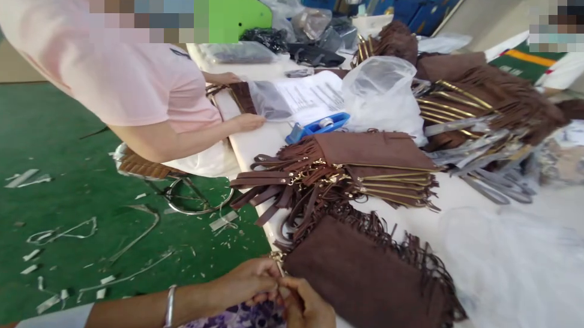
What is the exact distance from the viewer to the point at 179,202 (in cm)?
115.3

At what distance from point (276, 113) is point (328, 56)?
0.73 metres

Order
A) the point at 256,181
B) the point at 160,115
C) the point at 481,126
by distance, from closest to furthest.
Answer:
the point at 160,115
the point at 256,181
the point at 481,126

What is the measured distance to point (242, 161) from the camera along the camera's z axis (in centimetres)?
54.4

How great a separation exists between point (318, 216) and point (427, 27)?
415.6cm

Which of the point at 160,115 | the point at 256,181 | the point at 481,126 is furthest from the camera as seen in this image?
the point at 481,126

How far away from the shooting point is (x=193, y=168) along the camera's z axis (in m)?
0.62

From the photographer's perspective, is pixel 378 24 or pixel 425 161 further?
pixel 378 24

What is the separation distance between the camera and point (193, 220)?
44.18 inches

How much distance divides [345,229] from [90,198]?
4.903 feet

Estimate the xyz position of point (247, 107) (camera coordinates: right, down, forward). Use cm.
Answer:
(-16.0, -27.0, 65.7)

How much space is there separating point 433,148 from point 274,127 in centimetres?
55.3

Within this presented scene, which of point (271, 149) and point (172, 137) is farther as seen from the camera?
point (271, 149)

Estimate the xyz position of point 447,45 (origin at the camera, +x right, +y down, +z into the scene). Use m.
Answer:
(0.861, -0.871, 0.972)

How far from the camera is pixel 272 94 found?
2.196ft

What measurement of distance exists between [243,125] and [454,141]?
0.67 metres

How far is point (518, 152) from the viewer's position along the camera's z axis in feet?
1.74

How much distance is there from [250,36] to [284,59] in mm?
231

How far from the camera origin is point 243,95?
0.69 meters

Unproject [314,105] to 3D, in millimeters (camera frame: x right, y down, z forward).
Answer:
(86, -302, 702)

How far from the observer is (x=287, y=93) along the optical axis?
0.75 metres

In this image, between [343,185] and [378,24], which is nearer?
[343,185]

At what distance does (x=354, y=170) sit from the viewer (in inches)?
16.19
